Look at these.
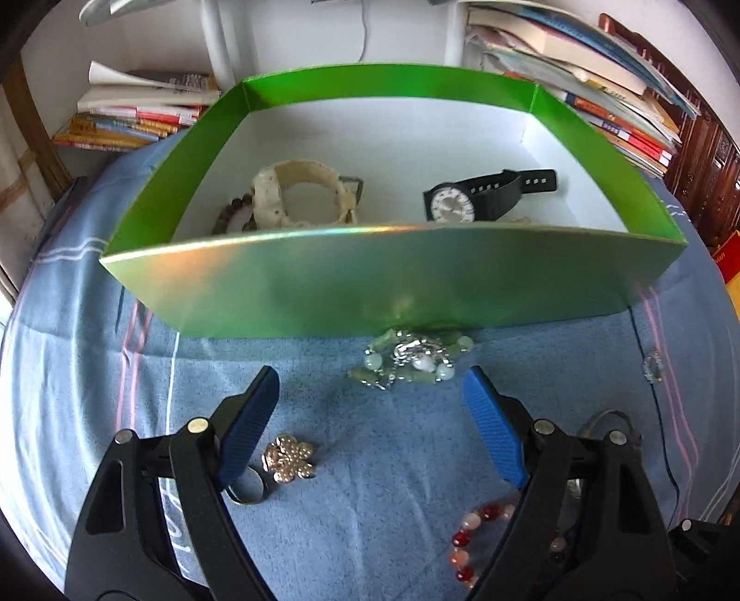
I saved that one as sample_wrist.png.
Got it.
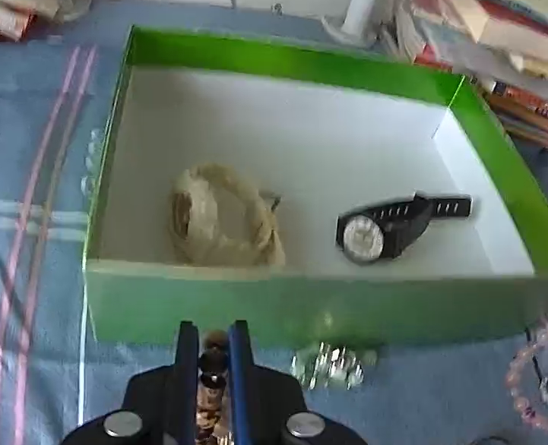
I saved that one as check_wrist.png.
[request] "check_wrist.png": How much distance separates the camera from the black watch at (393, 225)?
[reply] 11.5 inches
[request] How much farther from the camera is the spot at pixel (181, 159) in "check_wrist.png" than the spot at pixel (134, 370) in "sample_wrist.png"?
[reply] 7.8 inches
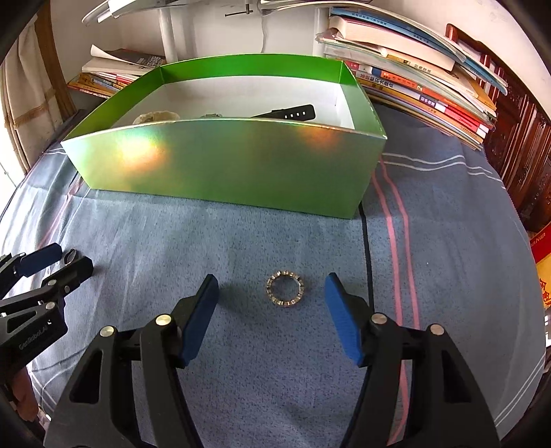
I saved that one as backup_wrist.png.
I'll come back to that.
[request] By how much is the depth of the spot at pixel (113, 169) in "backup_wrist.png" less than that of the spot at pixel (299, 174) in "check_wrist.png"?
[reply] 7.9 inches
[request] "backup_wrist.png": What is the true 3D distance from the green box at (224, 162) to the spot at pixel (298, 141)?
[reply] 1.9 inches
